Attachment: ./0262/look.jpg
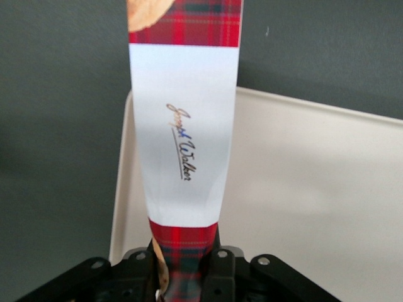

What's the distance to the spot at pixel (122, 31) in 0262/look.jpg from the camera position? Approximately 0.219 m.
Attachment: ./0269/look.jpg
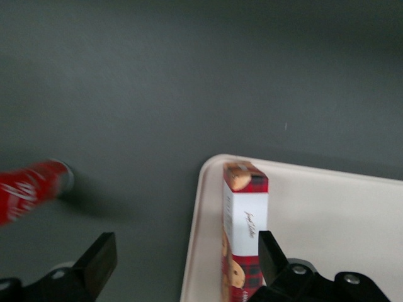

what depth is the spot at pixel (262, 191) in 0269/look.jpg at Looks like 0.252 m.
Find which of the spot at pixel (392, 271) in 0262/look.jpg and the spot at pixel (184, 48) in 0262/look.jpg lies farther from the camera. The spot at pixel (392, 271) in 0262/look.jpg is further away.
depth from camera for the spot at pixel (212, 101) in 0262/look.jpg Around 0.088 m.
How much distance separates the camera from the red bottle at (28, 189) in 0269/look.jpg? 0.256 m.
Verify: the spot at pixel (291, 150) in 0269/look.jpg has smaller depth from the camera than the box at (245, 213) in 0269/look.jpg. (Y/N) N
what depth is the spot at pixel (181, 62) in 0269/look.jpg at The spot at pixel (181, 62) in 0269/look.jpg sits about 0.342 m away.
